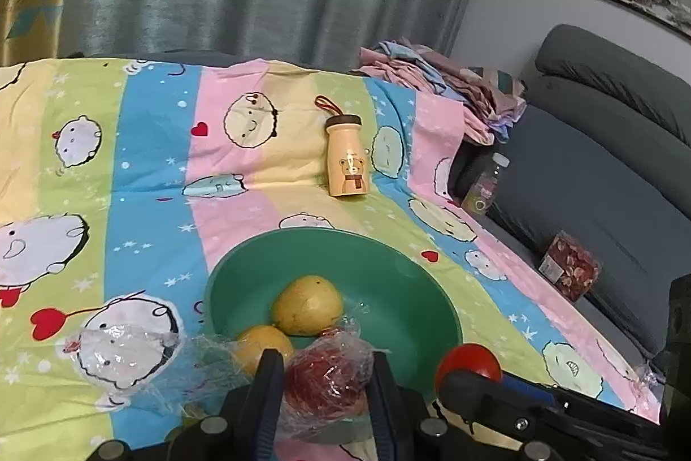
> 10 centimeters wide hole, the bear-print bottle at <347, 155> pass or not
Yes.
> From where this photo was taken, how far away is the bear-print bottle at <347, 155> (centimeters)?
About 54.9 centimeters.
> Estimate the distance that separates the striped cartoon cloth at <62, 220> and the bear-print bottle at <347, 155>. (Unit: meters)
roughly 0.449 meters
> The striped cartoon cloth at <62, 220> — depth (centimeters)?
That's 35.8 centimeters.
